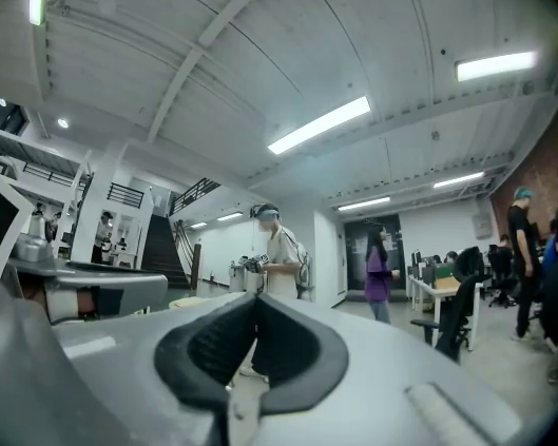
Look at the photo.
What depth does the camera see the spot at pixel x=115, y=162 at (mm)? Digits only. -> 1418
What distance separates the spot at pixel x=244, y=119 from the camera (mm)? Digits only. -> 1875
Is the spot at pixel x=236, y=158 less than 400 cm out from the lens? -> Yes.
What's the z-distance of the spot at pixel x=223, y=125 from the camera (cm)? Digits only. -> 195.3
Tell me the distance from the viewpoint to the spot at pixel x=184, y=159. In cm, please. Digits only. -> 229.2
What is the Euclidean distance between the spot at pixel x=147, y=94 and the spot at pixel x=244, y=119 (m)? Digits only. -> 1.347
